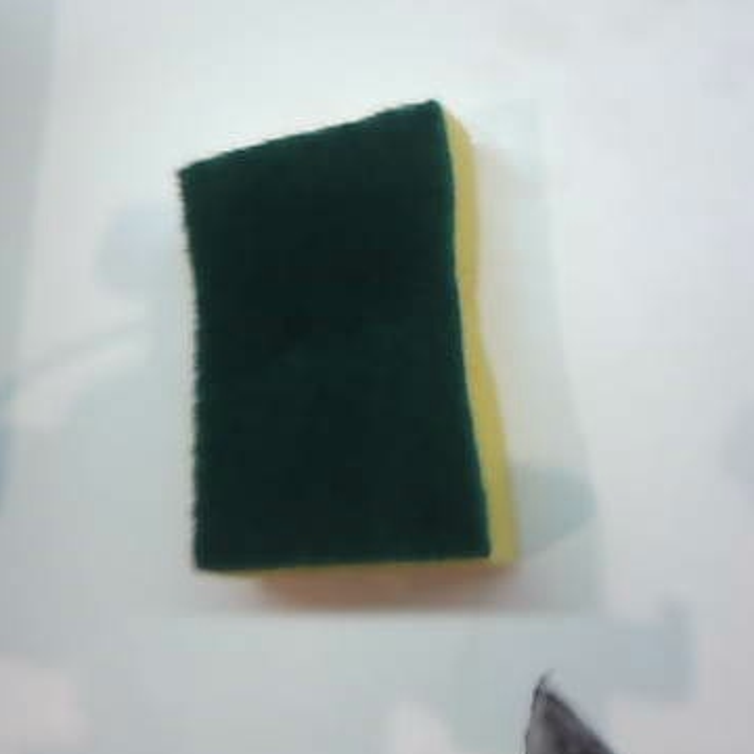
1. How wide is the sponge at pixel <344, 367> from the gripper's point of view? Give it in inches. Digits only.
2.7
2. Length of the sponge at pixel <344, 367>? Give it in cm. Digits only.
10.1
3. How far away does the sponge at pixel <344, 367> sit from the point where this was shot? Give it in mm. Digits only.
216
